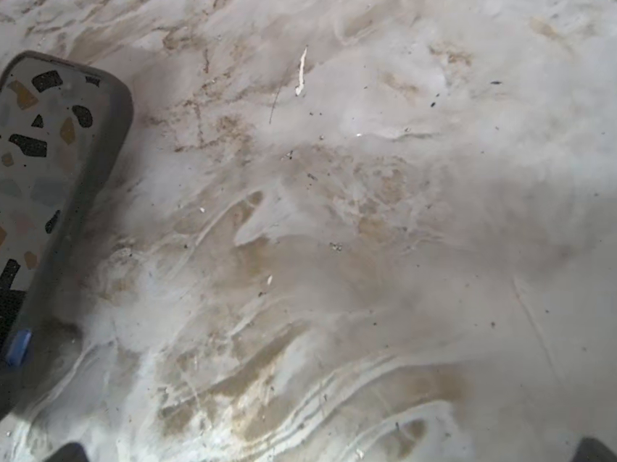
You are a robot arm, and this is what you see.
Let me know the depth of point [338, 252]. Measure in cm. Answer: 17.4 centimeters.
Find the distance between point [43, 108] and the camera. Measure in cm. Answer: 19.4 centimeters.
Checking: how far is point [475, 224] from my camera right now in cm? Answer: 15.9 centimeters.
Need depth of point [597, 381] from the camera. Measure in cm. Answer: 14.2 centimeters.
How far off is point [499, 29] from point [43, 108] in cm? Answer: 17.5 centimeters.
